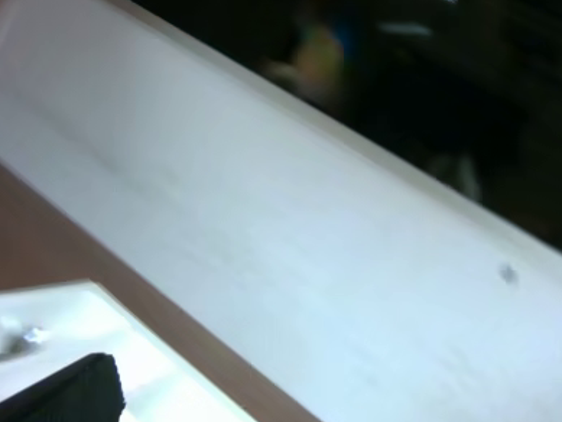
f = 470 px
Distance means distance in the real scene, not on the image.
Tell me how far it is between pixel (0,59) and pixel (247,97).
~52.5 cm
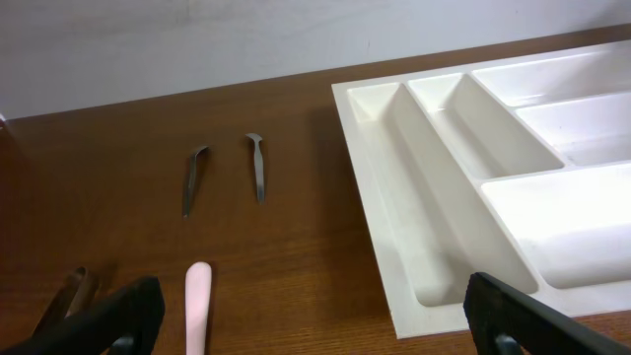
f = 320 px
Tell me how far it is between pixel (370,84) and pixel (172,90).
~37.7 cm
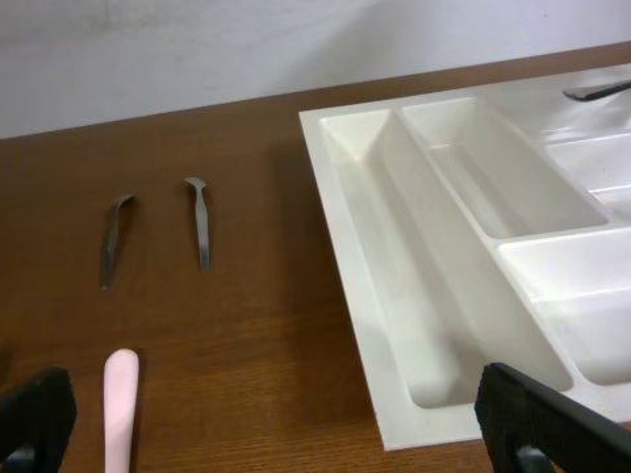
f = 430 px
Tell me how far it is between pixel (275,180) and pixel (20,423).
~36.6 cm
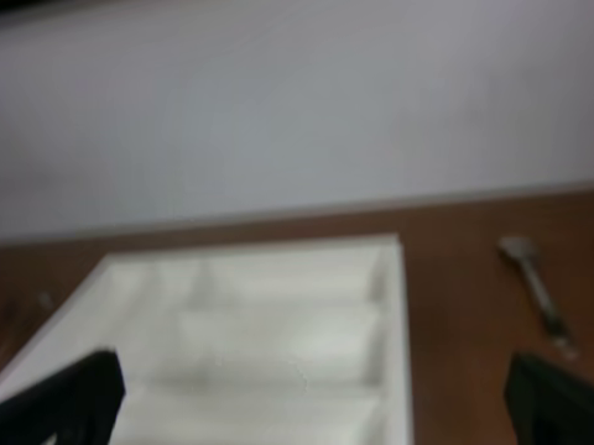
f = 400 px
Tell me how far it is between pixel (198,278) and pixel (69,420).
~46.7 cm
